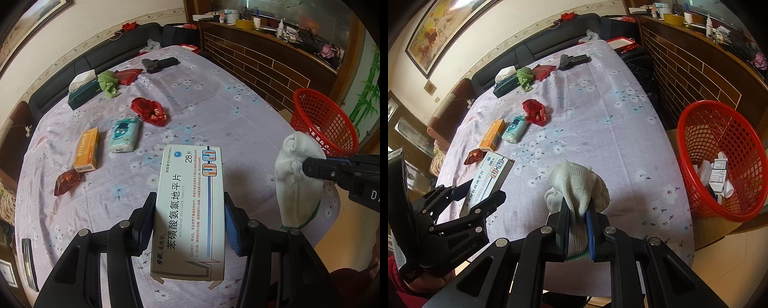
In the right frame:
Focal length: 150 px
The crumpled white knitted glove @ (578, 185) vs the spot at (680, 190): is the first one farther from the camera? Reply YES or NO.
NO
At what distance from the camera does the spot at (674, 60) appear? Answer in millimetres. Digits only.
467
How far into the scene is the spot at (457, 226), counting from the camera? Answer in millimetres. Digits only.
95
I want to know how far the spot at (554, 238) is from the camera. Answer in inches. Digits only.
2.9
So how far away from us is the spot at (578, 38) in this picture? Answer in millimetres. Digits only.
1017
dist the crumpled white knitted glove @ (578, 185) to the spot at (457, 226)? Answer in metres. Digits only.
0.125
